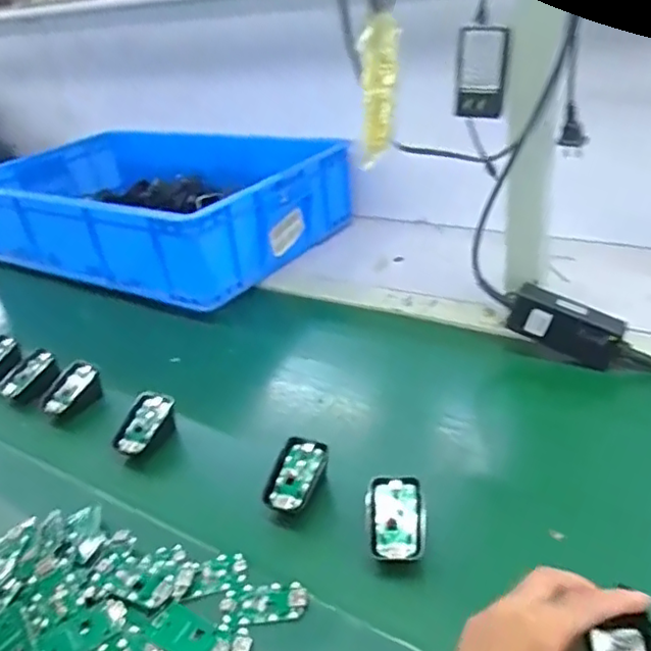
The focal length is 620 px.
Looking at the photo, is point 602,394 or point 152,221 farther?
point 152,221

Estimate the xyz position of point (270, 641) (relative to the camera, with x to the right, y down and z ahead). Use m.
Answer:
(-0.039, 0.226, 0.446)

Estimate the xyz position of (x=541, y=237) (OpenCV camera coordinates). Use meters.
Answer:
(0.235, -0.096, 0.680)

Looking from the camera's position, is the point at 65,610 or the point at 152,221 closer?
the point at 65,610

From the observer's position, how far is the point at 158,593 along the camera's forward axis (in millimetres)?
478

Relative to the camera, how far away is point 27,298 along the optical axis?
3.862ft

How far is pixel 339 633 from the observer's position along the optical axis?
1.468ft

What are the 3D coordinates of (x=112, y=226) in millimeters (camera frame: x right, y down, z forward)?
(-306, -143, 897)

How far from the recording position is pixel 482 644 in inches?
14.25

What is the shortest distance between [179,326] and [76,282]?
0.350m

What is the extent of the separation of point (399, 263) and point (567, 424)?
37.1 cm

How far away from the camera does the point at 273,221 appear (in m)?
0.942

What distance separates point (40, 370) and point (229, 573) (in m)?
0.415

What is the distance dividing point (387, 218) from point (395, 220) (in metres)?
0.015

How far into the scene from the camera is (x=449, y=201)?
3.595 feet

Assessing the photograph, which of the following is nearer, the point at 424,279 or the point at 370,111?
the point at 370,111

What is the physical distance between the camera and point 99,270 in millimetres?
967

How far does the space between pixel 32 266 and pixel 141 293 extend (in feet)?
1.069

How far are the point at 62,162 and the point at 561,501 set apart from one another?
124.5cm

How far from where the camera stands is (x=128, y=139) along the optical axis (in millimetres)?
1510

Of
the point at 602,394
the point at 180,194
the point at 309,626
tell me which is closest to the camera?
the point at 309,626

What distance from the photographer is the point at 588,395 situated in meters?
0.689

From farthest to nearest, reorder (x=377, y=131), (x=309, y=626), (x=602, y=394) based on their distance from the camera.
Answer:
(x=602, y=394) → (x=309, y=626) → (x=377, y=131)
